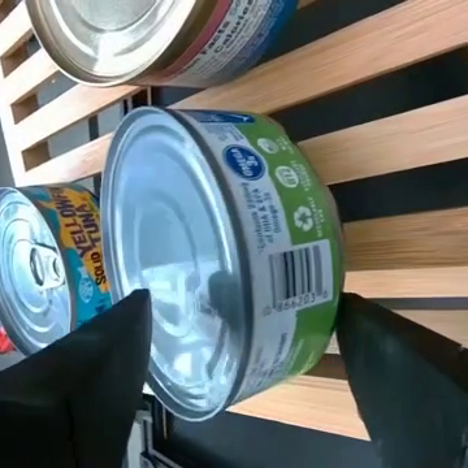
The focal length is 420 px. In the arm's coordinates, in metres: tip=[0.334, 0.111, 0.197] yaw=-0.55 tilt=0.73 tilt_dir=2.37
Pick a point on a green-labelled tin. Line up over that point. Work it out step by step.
Green-labelled tin: pixel (225, 254)
Going straight down, the gripper lands at: (248, 311)
Offset right in the image ≈ 0.004 m
Offset up in the image ≈ 0.019 m
Image right, in the arm's axes = (cos(yaw), sin(yaw)) = (cos(-0.55), sin(-0.55)) = (0.853, -0.523)
Image up, in the arm's axes = (-sin(yaw), cos(yaw)) = (0.523, 0.853)
Move = offset right × image right + offset up × image up = 0.004 × (0.853, -0.523) + 0.019 × (0.523, 0.853) = (0.013, 0.014) m
Goal = tip + move = (0.334, 0.111) + (0.013, 0.014) = (0.347, 0.125) m
Distance to move = √(0.013² + 0.014²) = 0.019 m
Lined up already (within 0.02 m)? 0.019 < 0.02, so yes
